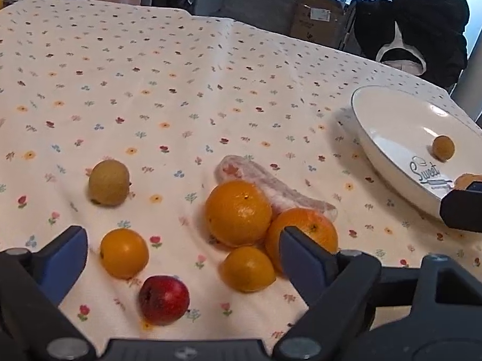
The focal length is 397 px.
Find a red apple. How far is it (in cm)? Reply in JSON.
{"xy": [164, 300], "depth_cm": 17.2}
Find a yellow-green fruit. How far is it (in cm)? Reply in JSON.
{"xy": [109, 183], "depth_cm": 22.8}
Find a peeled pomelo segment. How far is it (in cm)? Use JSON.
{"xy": [274, 188], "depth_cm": 25.2}
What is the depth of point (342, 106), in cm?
41.9
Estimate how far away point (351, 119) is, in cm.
39.9
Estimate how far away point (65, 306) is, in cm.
17.5
